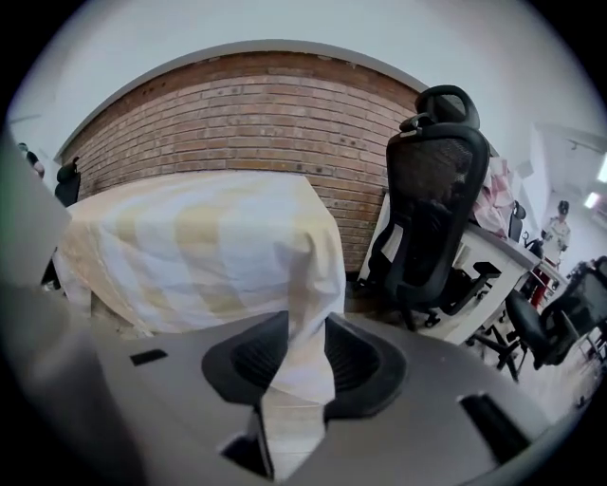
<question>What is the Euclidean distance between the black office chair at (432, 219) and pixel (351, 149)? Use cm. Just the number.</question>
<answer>56.4</answer>
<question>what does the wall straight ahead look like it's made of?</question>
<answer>It looks like it's made of bricks.</answer>
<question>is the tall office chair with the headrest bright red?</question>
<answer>no, it's black</answer>
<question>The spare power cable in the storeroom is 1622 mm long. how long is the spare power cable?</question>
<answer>The spare power cable is 1622 mm long.</answer>
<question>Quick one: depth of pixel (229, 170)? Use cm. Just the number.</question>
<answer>69.6</answer>
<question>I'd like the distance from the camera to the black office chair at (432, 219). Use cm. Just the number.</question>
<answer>39.6</answer>
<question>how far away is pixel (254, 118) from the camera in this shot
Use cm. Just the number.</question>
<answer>58.2</answer>
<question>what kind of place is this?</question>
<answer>an indoor office or workspace</answer>
